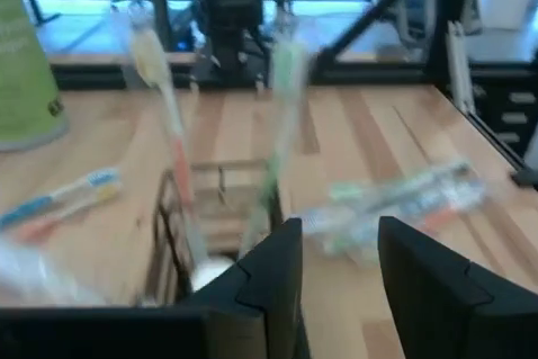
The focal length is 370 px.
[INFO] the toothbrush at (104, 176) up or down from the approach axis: down
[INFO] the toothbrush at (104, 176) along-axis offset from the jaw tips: 26.0 centimetres
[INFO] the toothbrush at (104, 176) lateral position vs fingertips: left: 23.0 centimetres
